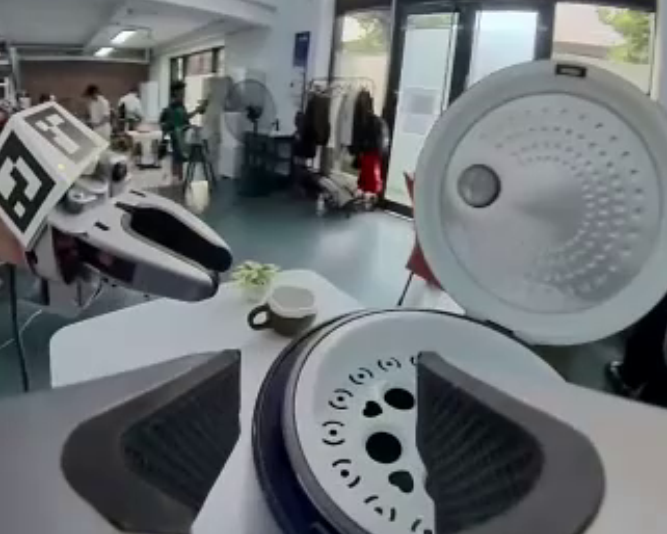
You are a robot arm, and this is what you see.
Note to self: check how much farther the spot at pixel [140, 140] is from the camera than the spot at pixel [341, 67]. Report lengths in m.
1.0

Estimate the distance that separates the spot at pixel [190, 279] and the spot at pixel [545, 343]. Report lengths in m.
0.3

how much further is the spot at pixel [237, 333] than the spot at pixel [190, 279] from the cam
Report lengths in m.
0.4

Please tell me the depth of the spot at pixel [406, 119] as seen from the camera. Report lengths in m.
3.2

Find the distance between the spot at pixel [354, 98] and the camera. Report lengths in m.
3.0

